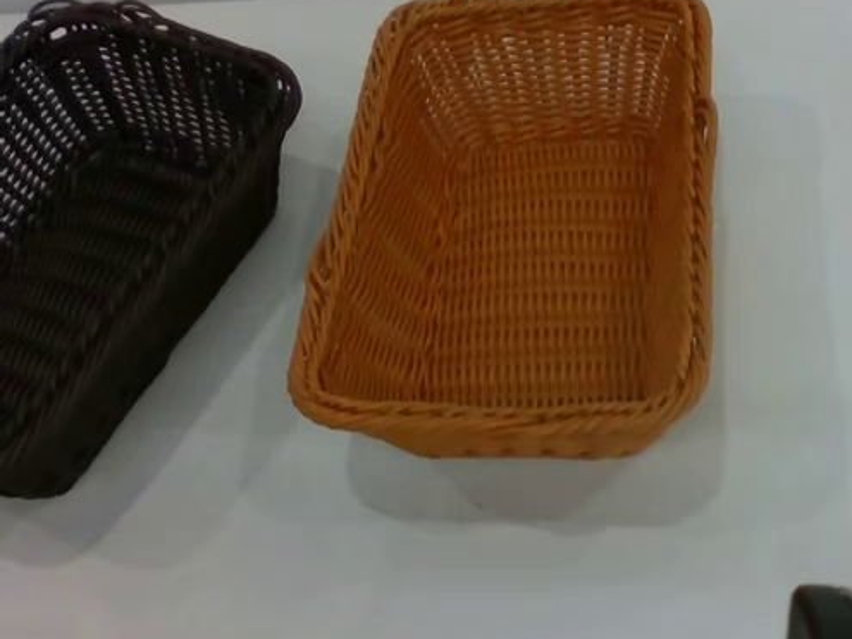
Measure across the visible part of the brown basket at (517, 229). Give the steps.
Actual span ≈ 18.5 cm
Edge pixels: (332, 213), (710, 219)
Apparent span = sqrt((710 - 332)^2 + (219 - 213)^2) = 378 px
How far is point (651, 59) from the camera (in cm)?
58.5
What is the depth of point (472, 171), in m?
0.623
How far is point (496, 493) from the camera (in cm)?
52.0
